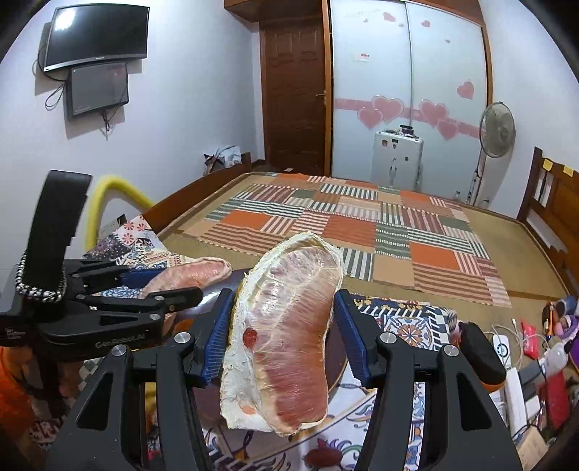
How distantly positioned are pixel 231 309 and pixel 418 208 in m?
1.05

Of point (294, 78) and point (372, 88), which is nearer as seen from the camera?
point (372, 88)

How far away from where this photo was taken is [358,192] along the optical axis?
1041 millimetres

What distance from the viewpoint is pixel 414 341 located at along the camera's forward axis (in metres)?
0.20

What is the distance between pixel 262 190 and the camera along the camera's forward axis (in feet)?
3.58

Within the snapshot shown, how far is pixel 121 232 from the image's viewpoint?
599 millimetres

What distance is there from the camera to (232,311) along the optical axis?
10.4 centimetres

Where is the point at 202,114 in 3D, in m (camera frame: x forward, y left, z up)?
(1.637, 0.703, 1.097)

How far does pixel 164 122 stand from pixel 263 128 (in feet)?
5.02

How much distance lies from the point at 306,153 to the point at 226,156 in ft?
3.69

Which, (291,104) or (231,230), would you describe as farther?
(291,104)

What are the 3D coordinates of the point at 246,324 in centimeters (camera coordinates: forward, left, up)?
(9.9, 1.7, -3.9)

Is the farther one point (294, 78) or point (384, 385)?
point (294, 78)

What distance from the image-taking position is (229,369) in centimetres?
8.7

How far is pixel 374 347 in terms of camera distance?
7.1cm

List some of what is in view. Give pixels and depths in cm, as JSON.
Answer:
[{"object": "yellow curved tube", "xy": [111, 182], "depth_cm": 97.7}, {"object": "patterned cloth", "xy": [409, 319], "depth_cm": 22.7}]

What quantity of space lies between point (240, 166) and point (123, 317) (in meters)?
1.30

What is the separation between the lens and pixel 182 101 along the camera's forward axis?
1371mm
